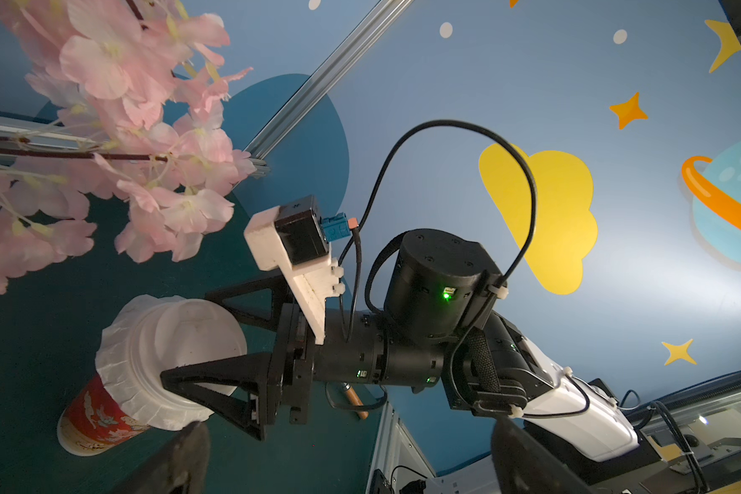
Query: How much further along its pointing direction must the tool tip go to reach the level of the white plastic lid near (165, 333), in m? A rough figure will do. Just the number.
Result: 0.11
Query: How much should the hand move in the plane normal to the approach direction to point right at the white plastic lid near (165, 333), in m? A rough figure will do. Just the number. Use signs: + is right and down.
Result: -0.15, 0.06
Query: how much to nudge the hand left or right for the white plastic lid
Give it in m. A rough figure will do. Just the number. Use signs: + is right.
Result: -0.15
